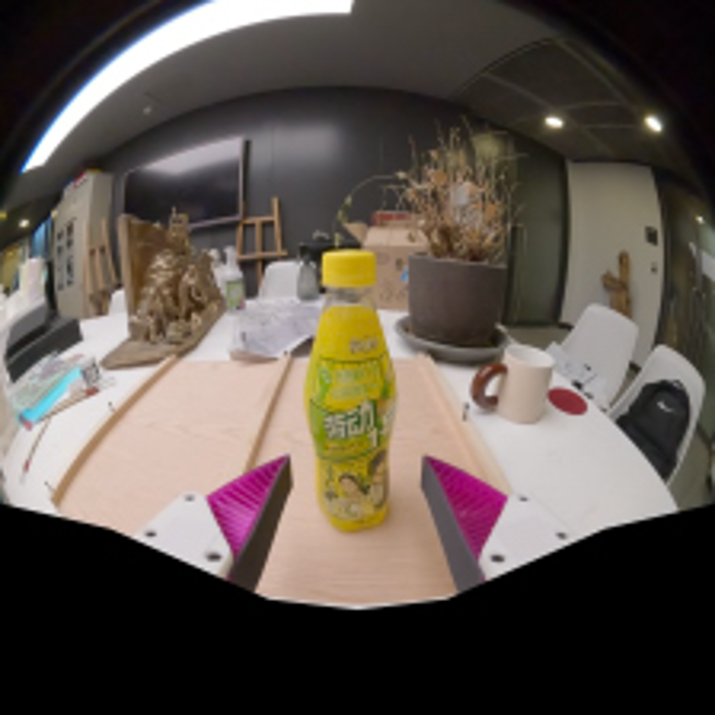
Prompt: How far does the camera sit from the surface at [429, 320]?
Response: 56.0 cm

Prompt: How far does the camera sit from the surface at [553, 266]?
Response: 296.6 cm

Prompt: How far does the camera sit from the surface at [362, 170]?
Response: 217.3 cm

